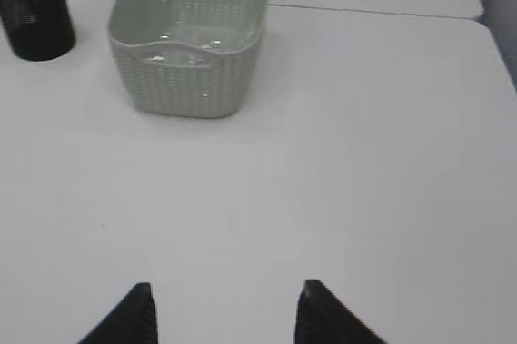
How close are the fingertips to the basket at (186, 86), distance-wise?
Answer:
35.1cm
